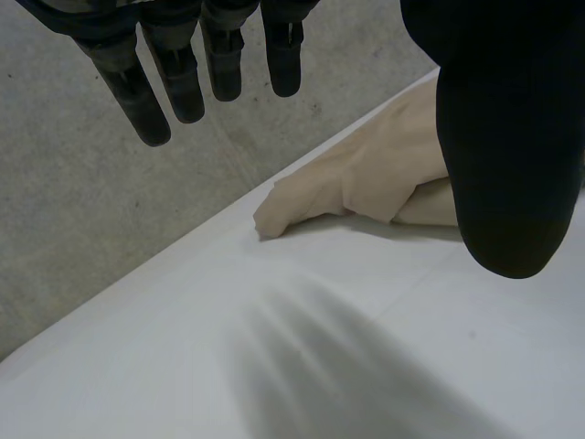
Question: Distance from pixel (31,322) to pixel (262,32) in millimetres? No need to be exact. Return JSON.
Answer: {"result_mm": 697}

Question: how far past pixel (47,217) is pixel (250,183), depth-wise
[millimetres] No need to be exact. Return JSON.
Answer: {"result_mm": 135}

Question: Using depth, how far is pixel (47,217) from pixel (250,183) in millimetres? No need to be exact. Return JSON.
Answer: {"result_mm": 373}

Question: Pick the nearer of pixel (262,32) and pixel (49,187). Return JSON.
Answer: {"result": "pixel (49,187)"}

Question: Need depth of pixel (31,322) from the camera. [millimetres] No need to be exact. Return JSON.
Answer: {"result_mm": 637}

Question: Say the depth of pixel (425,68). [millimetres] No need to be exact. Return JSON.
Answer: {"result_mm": 886}

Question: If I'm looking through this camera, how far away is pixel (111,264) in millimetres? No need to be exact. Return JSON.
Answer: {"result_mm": 674}

